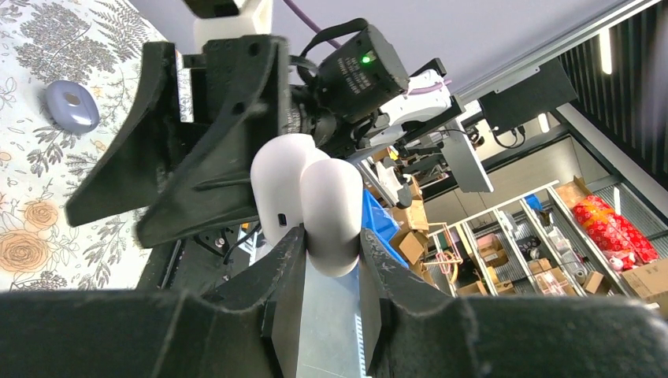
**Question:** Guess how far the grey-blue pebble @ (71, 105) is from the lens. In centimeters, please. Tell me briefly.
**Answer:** The grey-blue pebble @ (71, 105) is at a depth of 38 centimeters.

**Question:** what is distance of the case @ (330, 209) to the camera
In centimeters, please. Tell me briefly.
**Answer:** Along the camera's viewing axis, the case @ (330, 209) is 12 centimeters out.

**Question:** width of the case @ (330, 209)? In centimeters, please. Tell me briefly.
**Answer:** To fit around the case @ (330, 209), the fingers should spread 2 centimeters.

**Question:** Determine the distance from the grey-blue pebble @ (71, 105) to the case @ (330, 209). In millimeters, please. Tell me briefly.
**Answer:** The real-world distance between the grey-blue pebble @ (71, 105) and the case @ (330, 209) is approximately 404 millimeters.

